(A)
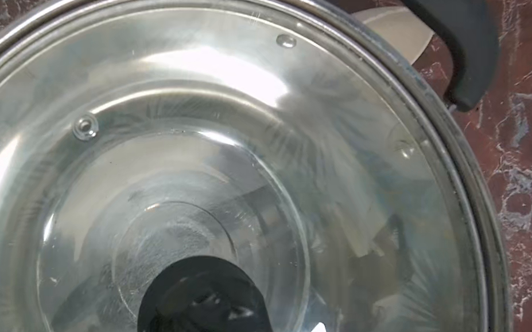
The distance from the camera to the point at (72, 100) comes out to 0.17 metres.
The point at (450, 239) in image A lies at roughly 0.20 metres from the camera.
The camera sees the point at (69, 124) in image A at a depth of 0.18 metres.
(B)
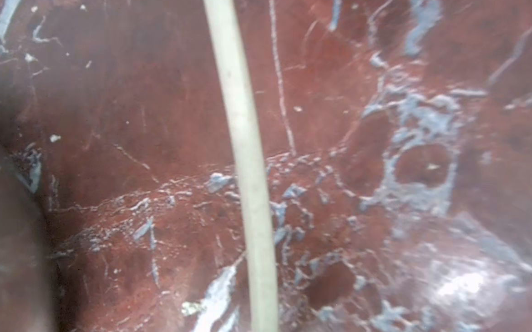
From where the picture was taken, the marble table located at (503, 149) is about 0.11 metres away.
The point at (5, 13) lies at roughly 0.16 metres from the camera.
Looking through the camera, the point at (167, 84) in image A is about 0.20 metres away.
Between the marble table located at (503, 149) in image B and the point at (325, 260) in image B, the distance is 0.08 metres.
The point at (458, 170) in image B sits 0.11 metres from the camera.
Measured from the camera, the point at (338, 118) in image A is 0.21 metres away.
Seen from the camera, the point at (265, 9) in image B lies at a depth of 0.13 metres.
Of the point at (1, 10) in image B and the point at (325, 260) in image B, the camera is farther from the point at (1, 10) in image B.
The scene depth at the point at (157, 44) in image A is 0.18 metres.
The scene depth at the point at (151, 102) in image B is 0.14 metres.
